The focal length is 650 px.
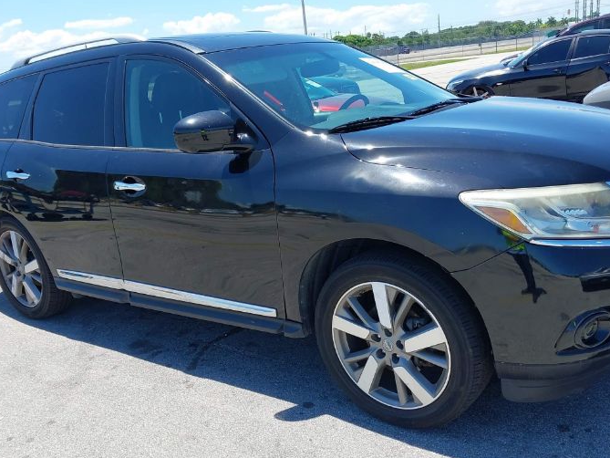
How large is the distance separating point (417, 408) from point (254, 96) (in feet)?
5.64

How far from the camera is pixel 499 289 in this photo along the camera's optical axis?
98.7 inches

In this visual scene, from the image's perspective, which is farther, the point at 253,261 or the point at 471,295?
the point at 253,261

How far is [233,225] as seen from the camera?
3256 millimetres

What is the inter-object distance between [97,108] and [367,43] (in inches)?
2996

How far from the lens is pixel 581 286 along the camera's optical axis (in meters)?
2.41

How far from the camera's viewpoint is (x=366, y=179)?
9.20 feet

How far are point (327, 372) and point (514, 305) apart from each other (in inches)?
52.5

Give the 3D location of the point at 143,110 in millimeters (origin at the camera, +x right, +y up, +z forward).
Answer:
(-931, 681, 3804)

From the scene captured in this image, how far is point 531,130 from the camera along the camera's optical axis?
9.53ft

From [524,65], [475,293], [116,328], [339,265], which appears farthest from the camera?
[524,65]

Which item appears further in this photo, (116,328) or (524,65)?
(524,65)

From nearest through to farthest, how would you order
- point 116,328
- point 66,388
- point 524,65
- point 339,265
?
point 339,265 < point 66,388 < point 116,328 < point 524,65

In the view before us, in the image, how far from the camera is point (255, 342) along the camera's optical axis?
4123 millimetres

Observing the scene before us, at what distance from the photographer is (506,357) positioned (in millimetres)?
2593

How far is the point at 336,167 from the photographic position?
2927 mm

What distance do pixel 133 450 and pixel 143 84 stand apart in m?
2.02

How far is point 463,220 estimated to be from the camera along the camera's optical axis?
8.34 ft

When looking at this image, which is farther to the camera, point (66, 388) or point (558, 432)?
point (66, 388)

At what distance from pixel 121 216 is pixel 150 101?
68cm

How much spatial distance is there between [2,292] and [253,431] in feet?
11.8

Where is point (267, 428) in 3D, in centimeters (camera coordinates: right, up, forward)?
(-18, -96, 315)

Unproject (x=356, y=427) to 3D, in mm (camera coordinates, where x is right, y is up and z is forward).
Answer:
(240, -934, 3062)
